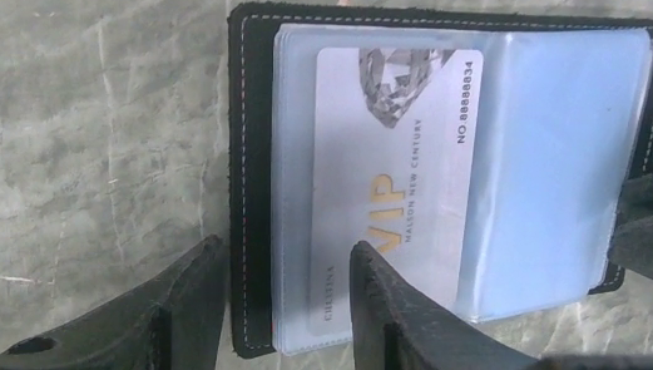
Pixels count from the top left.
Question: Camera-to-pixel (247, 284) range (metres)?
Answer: Around 0.162 metres.

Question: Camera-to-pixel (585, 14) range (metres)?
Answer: Around 0.182 metres.

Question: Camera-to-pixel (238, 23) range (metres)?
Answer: Around 0.141 metres.

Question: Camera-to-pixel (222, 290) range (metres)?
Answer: Around 0.135 metres.

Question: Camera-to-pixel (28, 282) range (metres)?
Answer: Around 0.142 metres.

